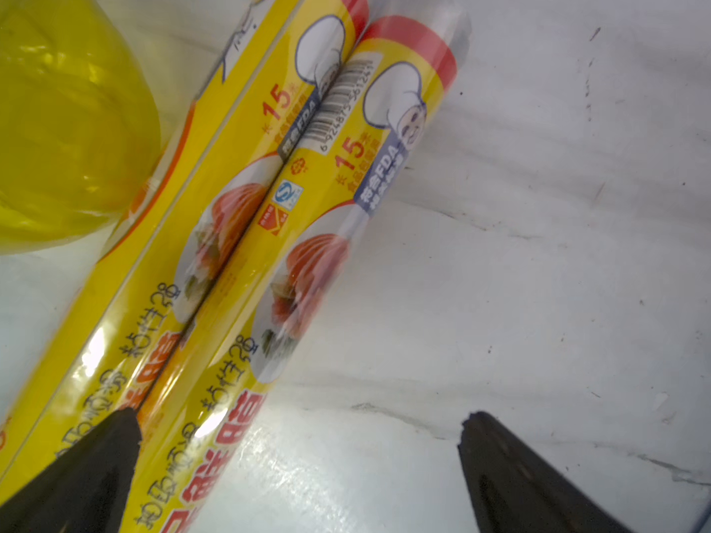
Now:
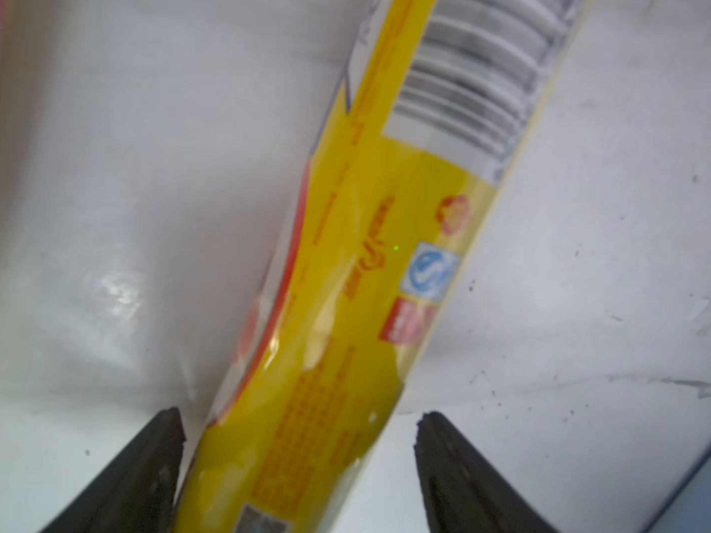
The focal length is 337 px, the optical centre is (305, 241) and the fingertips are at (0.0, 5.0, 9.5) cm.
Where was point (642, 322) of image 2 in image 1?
[616, 402]
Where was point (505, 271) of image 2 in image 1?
[512, 344]
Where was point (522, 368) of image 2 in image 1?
[526, 420]
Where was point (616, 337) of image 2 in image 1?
[597, 411]
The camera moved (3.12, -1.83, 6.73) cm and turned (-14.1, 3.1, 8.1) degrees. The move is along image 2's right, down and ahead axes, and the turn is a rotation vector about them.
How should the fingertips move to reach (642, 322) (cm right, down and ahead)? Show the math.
Same point in image 1: (616, 402)
Lens distortion: small
With the camera's turn undone = (616, 402) rotated by (14.1, -3.1, -8.1) degrees = (577, 267)
Shift in x = 577 - 642 = -65 px
Pixels from centre = 577 - 305 = 272 px
Depth = (focal length * move right - pixels from centre * move ahead) / shift = (337 * 3.12 - 272 * 6.73) / (-65) = (1051.44 - 1830.56) / (-65) = -779.12 / (-65) = 12.0 cm
Right of the camera ≈ 12.1 cm
Down from the camera ≈ 2.7 cm
Offset = (right, down, depth) - fingertips = (12.1, 2.7, 12.0) - (0.0, 5.0, 9.5) = (12.1, -2.3, 2.5) cm
Would the fingertips close on that exact spot? no
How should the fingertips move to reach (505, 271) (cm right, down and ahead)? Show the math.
Same point in image 1: (512, 344)
Lens distortion: small, but non-square pixels can throw off triangulation
Estimated depth ≈ 11.0 cm
Right of the camera = (x - centre x) * depth / focal length = (505 - 305) * 11.0 / 337 = 6.5 cm
Down from the camera = (y - centre y) * depth / focal length = (271 - 241) * 11.0 / 337 = 1.0 cm
Offset = (right, down, depth) - fingertips = (6.5, 1.0, 11.0) - (0.0, 5.0, 9.5) = (6.5, -4.0, 1.5) cm
Would the fingertips close on that exact spot? no
